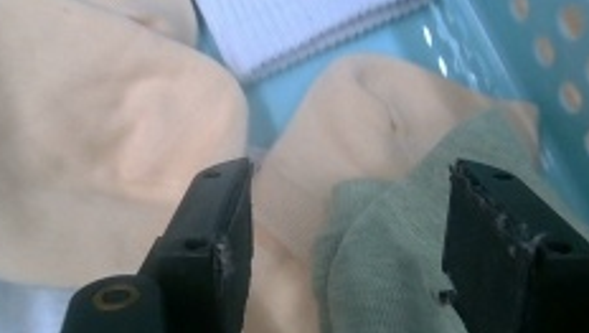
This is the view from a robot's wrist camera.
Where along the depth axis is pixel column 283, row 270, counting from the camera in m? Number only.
0.151
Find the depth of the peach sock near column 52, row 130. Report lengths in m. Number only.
0.156
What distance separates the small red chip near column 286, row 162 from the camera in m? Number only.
not in frame
